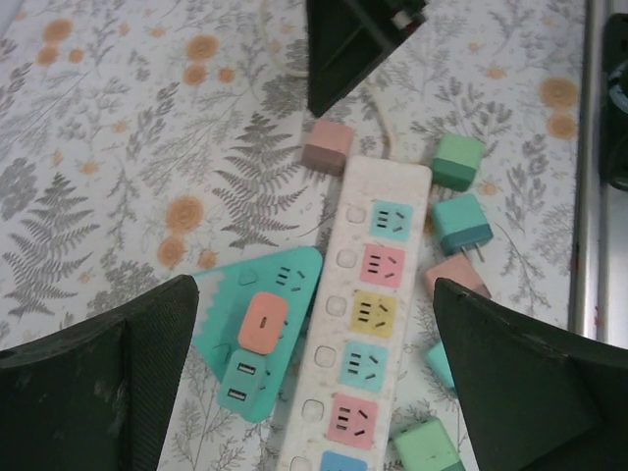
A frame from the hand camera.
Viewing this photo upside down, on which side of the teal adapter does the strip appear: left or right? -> Left
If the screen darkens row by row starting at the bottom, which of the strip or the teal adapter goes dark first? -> The teal adapter
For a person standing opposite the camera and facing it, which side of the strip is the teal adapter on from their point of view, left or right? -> Right
